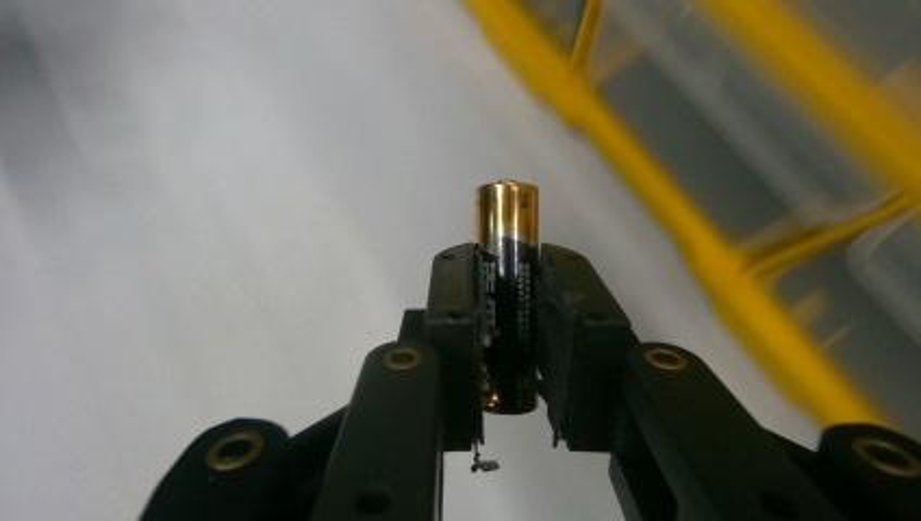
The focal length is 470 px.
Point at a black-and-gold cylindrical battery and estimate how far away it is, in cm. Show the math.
Location: (507, 198)
Edge pixels: (507, 181), (507, 413)
Size in pixels = 413 - 181 = 232 px
Actual size ≈ 4.8 cm
Distance = focal length * actual size / size in pixels = 470 * 4.8 / 232 = 9.7 cm
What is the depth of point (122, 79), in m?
0.275
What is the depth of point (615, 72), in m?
0.207
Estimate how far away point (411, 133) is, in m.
0.258
